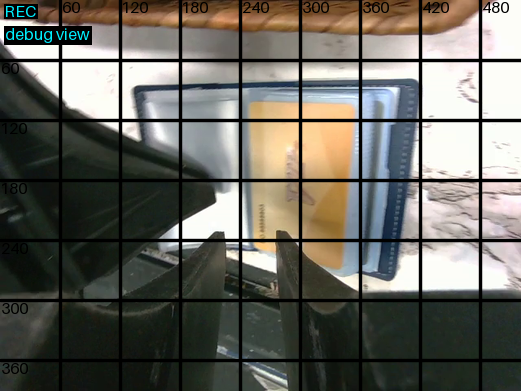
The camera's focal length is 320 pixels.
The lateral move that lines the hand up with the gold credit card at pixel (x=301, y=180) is 1.0 inches to the right.
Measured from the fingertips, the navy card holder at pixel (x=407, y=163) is 3.2 inches away.
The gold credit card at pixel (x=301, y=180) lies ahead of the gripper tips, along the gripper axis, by 1.2 inches.
